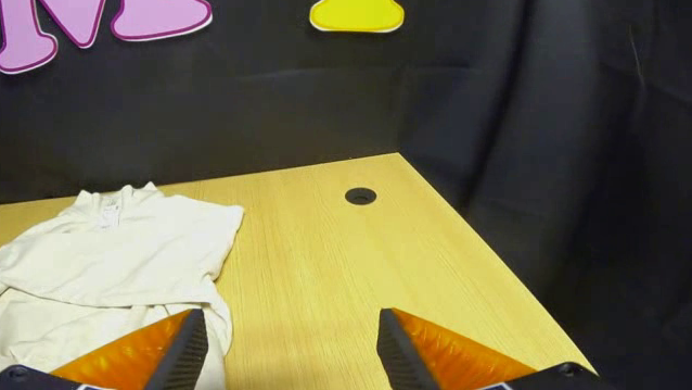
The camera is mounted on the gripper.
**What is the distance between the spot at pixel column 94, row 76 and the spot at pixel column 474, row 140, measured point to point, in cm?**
79.6 cm.

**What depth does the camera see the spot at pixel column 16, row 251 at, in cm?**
41.2 cm.

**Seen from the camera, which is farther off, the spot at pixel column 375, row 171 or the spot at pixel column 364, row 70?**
The spot at pixel column 375, row 171.

